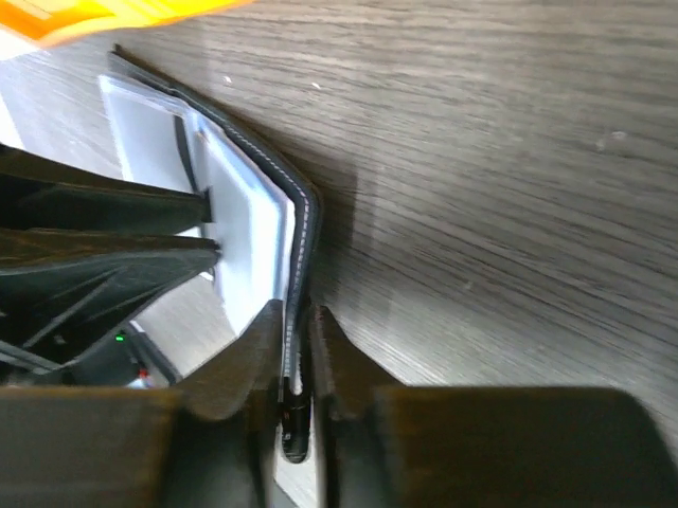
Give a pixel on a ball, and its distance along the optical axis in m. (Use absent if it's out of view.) absent
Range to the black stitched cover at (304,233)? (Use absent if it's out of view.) 0.137 metres.
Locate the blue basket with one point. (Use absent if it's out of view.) absent
